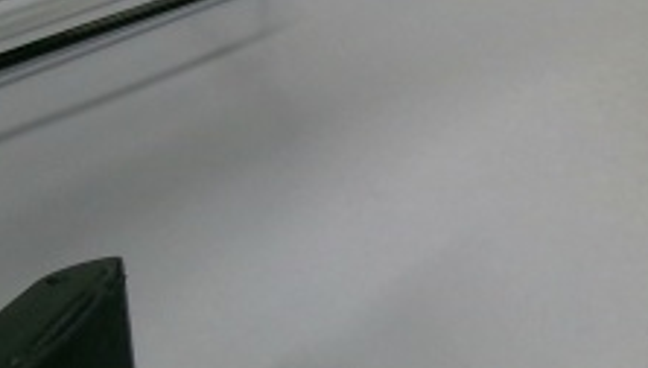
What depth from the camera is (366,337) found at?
0.150m

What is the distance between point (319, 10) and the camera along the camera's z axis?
22.8cm

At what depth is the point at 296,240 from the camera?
6.51 inches

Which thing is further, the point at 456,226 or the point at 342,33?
the point at 342,33

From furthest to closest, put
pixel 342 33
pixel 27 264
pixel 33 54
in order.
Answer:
pixel 342 33 → pixel 33 54 → pixel 27 264

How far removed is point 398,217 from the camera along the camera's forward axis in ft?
0.570

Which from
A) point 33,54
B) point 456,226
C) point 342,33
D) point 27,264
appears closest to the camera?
point 27,264

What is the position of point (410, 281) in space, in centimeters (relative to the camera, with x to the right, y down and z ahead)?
(2.2, 2.5, 16.1)

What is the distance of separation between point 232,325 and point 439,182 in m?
0.074

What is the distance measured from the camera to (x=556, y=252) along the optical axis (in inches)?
6.79

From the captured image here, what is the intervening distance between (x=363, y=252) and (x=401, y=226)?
1.4 centimetres

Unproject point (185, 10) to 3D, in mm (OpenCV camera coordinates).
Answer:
(-46, -58, 220)

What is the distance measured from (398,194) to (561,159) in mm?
56

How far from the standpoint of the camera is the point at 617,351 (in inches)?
6.09

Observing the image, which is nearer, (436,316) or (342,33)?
(436,316)

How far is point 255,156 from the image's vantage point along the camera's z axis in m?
0.182

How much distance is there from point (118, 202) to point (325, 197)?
55mm

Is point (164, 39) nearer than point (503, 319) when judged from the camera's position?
No

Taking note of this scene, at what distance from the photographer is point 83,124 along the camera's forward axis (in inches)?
7.21

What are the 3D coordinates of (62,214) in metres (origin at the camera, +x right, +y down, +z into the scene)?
(-0.067, 0.008, 0.163)

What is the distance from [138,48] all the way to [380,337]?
4.75 inches

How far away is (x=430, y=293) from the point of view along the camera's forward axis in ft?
0.523
